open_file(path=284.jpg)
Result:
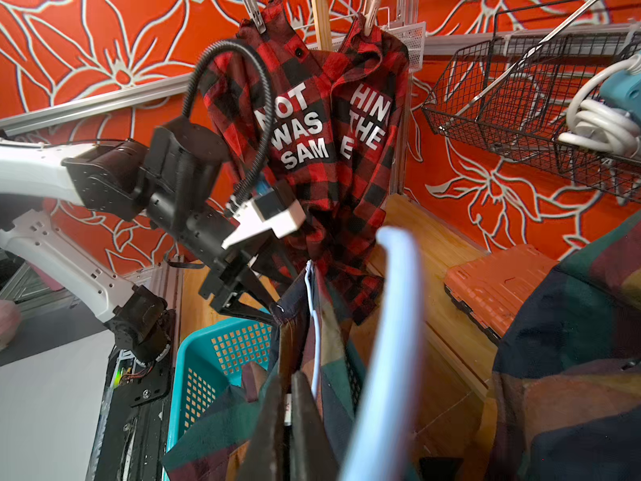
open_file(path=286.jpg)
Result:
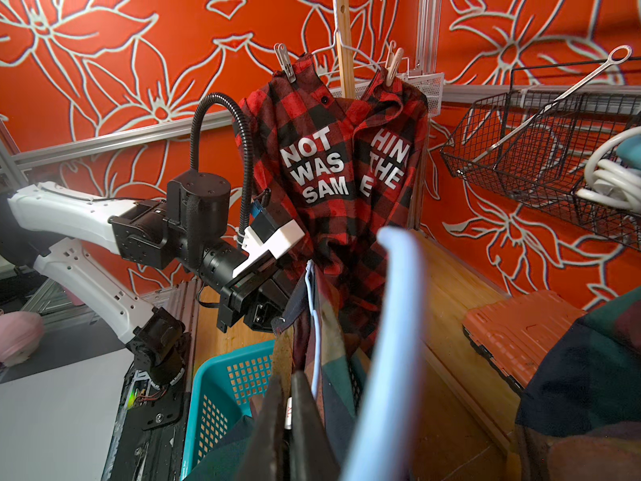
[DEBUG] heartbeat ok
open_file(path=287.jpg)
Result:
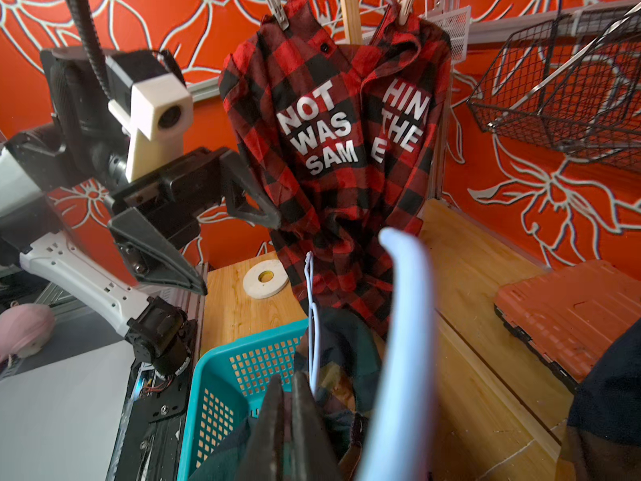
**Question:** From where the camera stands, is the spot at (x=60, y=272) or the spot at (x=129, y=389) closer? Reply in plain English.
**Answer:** The spot at (x=60, y=272) is closer to the camera.

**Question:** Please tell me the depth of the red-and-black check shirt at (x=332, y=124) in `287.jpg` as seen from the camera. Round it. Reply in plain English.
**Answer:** Maybe 45 cm.

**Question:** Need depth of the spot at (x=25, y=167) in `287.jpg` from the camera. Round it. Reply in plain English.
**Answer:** It's 27 cm away.

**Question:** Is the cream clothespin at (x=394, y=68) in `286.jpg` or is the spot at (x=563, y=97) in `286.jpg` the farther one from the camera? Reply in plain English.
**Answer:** The cream clothespin at (x=394, y=68) in `286.jpg`, it's more distant.

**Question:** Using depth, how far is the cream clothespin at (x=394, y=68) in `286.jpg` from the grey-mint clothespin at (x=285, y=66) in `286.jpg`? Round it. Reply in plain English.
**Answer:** That's roughly 20 cm.

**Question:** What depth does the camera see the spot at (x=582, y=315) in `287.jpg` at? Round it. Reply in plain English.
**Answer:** Close to 44 cm.

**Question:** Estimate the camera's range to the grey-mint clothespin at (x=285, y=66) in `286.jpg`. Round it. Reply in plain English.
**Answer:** 44 cm.

